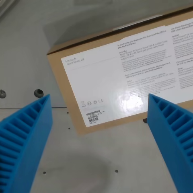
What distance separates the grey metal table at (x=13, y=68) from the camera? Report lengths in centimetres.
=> About 44.1 centimetres from the camera.
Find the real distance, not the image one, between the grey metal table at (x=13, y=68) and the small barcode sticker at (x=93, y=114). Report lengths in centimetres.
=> That's roughly 16.9 centimetres.
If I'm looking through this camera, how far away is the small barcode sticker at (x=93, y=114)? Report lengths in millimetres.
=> It's roughly 409 millimetres from the lens.
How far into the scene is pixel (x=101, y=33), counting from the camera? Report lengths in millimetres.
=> Estimated at 378 millimetres.
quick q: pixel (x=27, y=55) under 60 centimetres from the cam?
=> Yes
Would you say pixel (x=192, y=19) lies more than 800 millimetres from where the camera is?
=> No
